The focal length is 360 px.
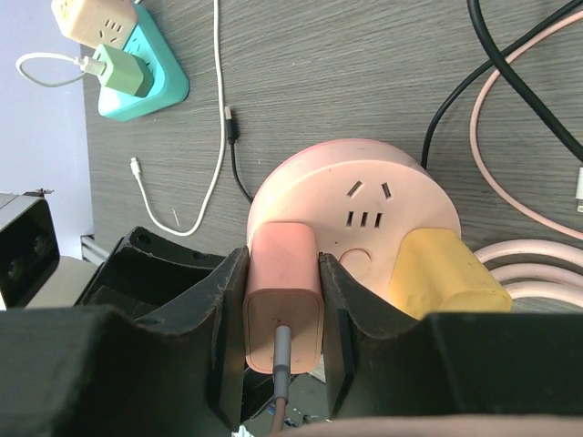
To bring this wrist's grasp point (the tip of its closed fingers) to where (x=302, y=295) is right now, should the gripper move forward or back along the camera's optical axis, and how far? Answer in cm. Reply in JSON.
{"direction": "back", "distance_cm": 3.3}

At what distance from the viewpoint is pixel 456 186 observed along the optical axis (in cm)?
20.0

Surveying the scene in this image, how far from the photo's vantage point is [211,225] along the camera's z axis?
0.38 meters

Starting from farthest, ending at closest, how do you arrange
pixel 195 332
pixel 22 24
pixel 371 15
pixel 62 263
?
pixel 22 24 > pixel 371 15 > pixel 62 263 > pixel 195 332

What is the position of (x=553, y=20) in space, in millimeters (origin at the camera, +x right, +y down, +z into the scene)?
(118, -89, 160)

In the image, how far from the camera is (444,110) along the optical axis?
0.19m

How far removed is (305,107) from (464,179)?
0.13 metres

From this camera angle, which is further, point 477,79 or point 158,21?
point 158,21

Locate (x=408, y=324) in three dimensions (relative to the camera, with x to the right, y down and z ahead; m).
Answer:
(0.024, 0.022, 0.075)

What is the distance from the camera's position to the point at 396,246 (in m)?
0.16

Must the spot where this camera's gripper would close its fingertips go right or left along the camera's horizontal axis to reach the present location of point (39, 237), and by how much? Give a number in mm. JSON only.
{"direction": "left", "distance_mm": 115}

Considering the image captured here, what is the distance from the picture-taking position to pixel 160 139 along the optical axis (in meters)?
0.43

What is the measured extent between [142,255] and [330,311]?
0.12 m

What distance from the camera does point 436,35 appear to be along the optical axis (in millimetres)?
198

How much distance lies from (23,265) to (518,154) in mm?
238

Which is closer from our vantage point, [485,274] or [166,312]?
[166,312]

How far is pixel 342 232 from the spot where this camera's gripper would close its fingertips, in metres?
0.03

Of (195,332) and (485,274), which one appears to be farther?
(485,274)

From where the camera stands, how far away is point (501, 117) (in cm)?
18.0

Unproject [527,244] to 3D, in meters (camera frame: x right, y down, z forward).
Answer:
(0.117, 0.013, 0.175)

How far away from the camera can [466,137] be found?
0.19 m

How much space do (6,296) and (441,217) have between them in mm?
185

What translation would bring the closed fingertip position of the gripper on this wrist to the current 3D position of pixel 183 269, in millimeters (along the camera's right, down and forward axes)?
(-57, 11, 47)

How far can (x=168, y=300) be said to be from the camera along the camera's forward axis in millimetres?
202

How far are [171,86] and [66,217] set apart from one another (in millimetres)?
469

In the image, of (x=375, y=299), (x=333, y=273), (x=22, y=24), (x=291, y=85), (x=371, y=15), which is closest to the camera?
(x=375, y=299)

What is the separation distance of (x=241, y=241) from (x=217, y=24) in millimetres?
205
